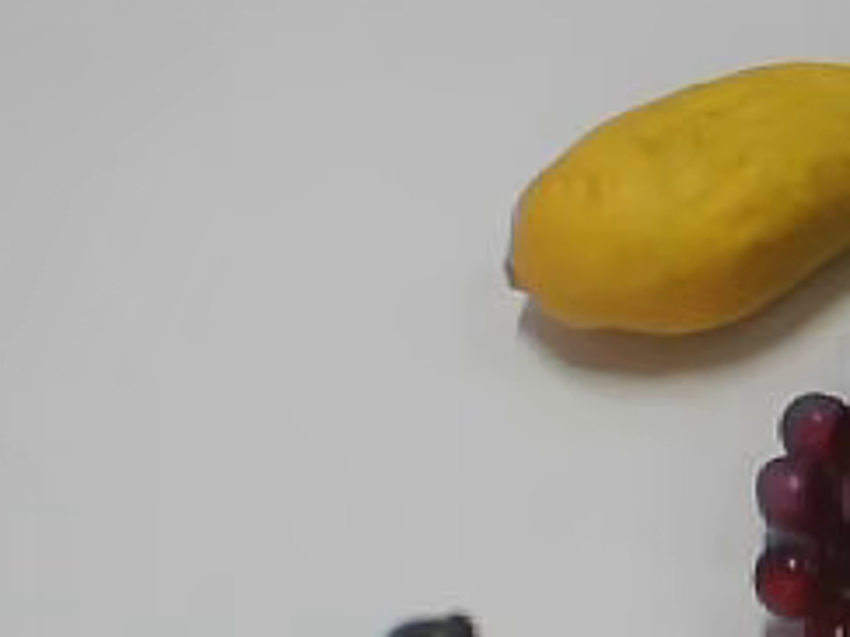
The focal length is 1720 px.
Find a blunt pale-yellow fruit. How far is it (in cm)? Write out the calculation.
Pixel: (729, 197)
Edge pixels: (683, 88), (770, 306)
Size in the image = sqrt((770 - 683)^2 + (306 - 88)^2) = 235 px
Physical size: about 6.0 cm
Depth = focal length * physical size / size in the image = 1720 * 6.0 / 235 = 43.9 cm
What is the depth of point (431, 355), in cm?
44.7
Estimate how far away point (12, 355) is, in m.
0.447
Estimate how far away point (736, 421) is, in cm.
43.3
